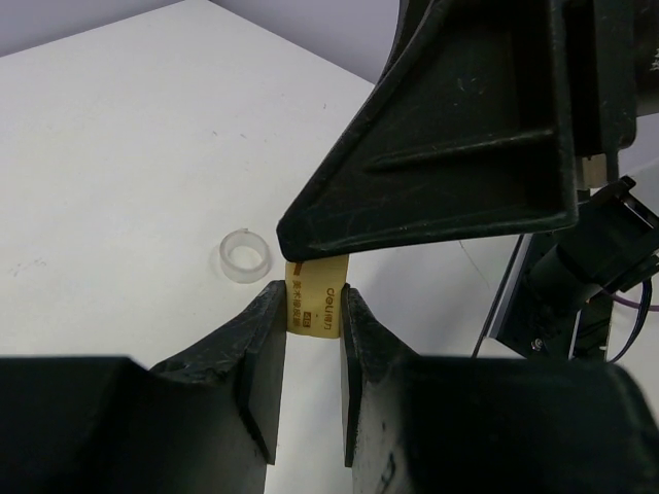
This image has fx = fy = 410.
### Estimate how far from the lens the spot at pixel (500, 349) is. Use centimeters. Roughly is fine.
40 cm

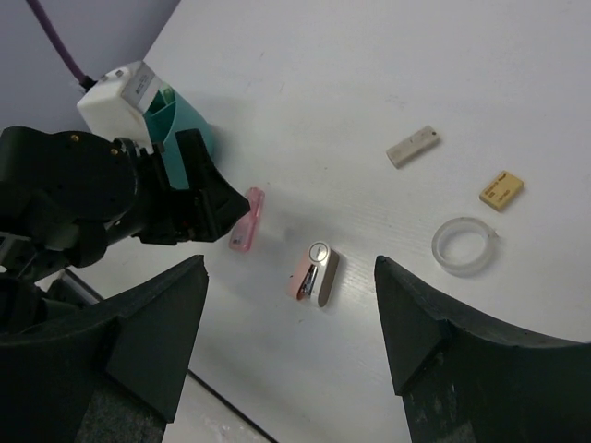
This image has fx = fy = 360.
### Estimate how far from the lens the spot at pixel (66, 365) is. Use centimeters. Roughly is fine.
6 cm

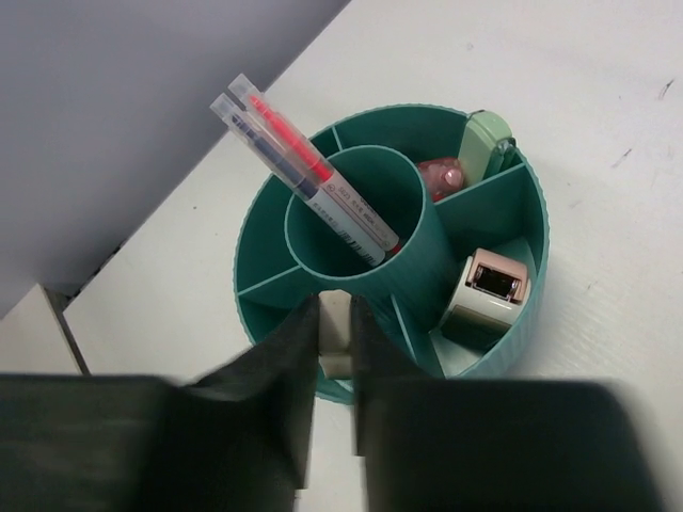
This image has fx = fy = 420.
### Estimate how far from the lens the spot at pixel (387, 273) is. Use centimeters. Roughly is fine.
16 cm

